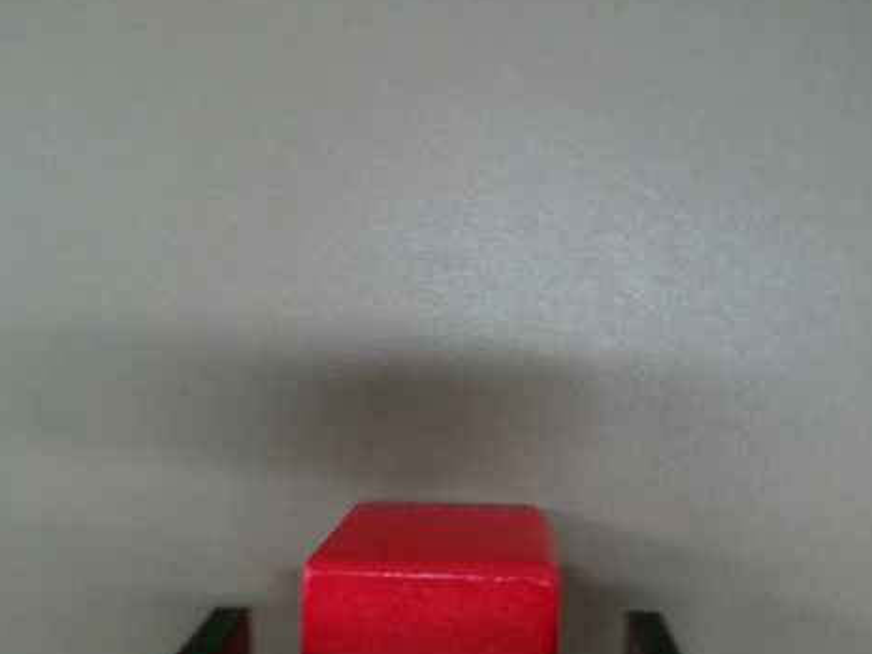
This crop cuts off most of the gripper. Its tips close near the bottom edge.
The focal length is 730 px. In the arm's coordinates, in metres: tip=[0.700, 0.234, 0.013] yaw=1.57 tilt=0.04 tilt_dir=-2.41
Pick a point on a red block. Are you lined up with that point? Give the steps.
Red block: at (430, 643)
Spot straight below the gripper: (438, 634)
Error right in the picture ≈ 0.001 m
Error up in the picture ≈ 0.010 m
Picture right, in the arm's axes = (cos(yaw), sin(yaw)) = (cos(1.57), sin(1.57)) = (0.001, 1.000)
Picture up, in the arm's axes = (-sin(yaw), cos(yaw)) = (-1.000, 0.001)
Move = error right × picture right + error up × picture up = 0.001 × (0.001, 1.000) + 0.010 × (-1.000, 0.001) = (-0.010, 0.001) m
Target = tip + move = (0.700, 0.234) + (-0.010, 0.001) = (0.690, 0.235) m
Length of the move = √((-0.010)² + 0.001²) = 0.010 m
Lined up (within 0.02 m)? 0.010 < 0.02, so yes
